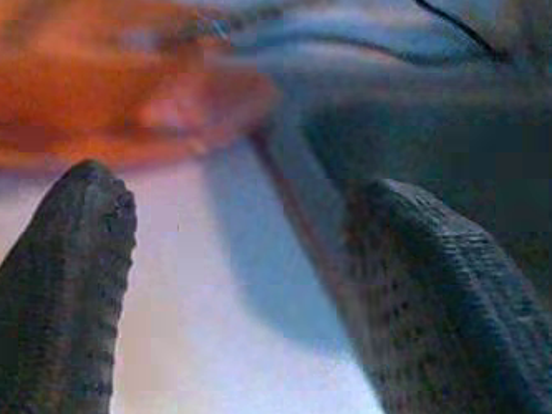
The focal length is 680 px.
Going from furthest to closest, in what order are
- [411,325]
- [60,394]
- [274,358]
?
[274,358] > [411,325] > [60,394]

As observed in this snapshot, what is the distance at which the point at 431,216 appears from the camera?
0.286ft

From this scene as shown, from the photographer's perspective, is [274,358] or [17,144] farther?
[17,144]

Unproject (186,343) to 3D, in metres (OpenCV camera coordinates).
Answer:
(-0.029, 0.043, 0.211)

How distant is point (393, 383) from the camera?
8.8 centimetres

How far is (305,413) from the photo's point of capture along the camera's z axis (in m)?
0.191

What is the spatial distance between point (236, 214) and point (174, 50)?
89 mm

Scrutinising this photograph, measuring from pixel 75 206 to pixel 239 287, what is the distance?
0.545 ft

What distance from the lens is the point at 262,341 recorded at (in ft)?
0.718

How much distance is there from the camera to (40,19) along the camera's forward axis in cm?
41.0

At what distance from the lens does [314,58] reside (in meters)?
0.546

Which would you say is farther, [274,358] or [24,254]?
[274,358]

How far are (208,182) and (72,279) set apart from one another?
0.257 meters

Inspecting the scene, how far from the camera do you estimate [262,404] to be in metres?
0.191

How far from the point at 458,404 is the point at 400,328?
16 millimetres

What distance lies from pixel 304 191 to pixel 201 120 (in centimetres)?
8.7

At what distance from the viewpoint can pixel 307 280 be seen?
25.7cm

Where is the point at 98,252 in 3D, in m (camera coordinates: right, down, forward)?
(-0.022, 0.006, 0.079)

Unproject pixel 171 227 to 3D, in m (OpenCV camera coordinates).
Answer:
(-0.045, 0.010, 0.282)

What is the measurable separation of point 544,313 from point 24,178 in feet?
0.900

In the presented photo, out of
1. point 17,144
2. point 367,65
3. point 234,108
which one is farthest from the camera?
point 367,65

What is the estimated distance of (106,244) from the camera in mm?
85
